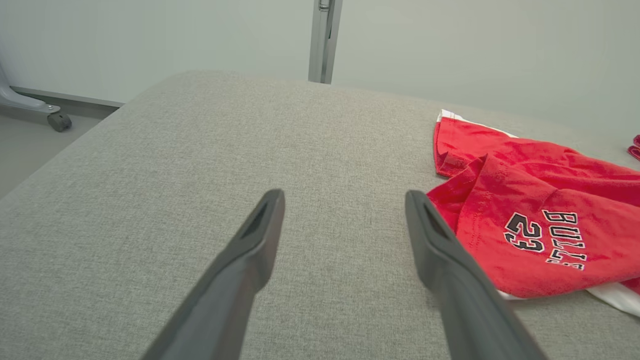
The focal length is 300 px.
Input: which one closer to camera, the surface at (357, 249) or the surface at (59, 69)?
Output: The surface at (357, 249)
Input: Depth to the surface at (444, 188), please.
Output: About 0.245 metres
Input: Quick one: depth of the surface at (620, 299)?
Output: About 0.214 metres
Input: Which is closer to where the photo was taken from, the surface at (539, 167) or the surface at (328, 304)?
Output: The surface at (328, 304)
